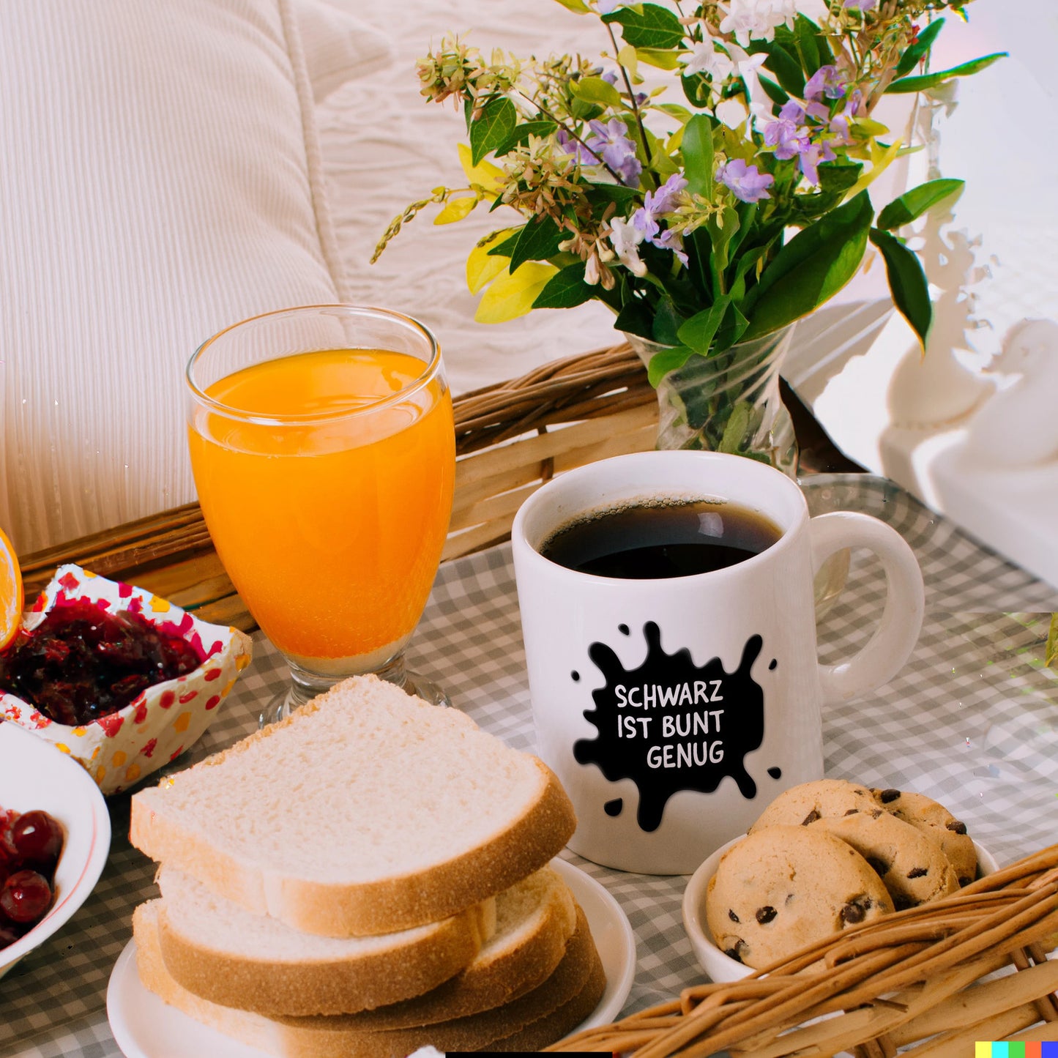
Based on the photo, the length of the slice of white bread seen at (358, 816) is estimated at 12 centimetres.
The glass of orange juice seen at (326, 482) is approximately 8 centimetres in width.
The breadth of the white coffee mug seen at (690, 658) is about 10 centimetres.
The estimated length of the white cookie dish seen at (703, 936) is 8 centimetres.
